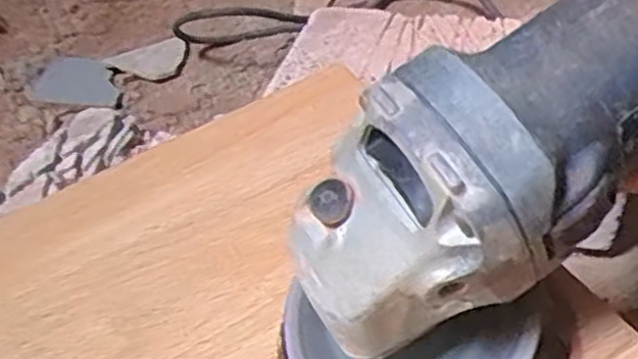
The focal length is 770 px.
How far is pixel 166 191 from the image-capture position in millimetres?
369

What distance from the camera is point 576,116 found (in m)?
0.22

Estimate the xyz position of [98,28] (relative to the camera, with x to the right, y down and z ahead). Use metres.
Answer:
(-0.189, -0.130, 0.661)

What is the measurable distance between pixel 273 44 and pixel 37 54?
19.4 centimetres

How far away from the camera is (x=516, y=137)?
21.6 cm

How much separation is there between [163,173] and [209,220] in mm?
41

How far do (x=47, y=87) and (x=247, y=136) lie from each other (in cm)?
27.1

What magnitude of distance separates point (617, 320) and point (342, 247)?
12.5 cm

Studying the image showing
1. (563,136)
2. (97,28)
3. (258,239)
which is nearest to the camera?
(563,136)

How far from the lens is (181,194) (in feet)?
1.21

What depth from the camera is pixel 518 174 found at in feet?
0.70

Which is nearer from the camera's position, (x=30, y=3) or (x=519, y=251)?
(x=519, y=251)

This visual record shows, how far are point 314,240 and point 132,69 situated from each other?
389 mm

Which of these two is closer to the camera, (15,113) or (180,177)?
(180,177)

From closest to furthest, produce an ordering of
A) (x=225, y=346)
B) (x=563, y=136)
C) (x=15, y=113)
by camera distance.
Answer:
(x=563, y=136)
(x=225, y=346)
(x=15, y=113)

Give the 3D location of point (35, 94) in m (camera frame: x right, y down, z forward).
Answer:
(-0.216, -0.065, 0.587)

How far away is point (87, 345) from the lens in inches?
12.30

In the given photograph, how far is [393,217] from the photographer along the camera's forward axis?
234mm

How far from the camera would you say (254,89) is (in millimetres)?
581

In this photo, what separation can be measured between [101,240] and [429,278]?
182 mm

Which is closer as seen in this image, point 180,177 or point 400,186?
point 400,186

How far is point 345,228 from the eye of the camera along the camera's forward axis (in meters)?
0.24

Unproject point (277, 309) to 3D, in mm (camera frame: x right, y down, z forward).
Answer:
(-17, 54, 316)
